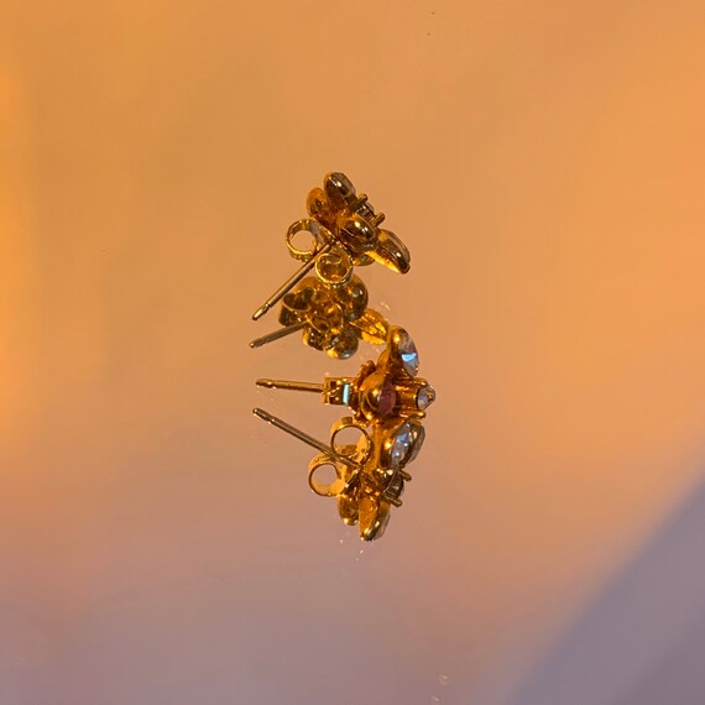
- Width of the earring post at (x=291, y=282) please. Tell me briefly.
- Looks like 0.1 centimeters.
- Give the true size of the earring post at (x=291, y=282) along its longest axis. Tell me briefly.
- Estimated 1.1 centimeters.
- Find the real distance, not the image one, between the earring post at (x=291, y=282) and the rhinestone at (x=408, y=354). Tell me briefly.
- They're about 1.4 centimeters apart.
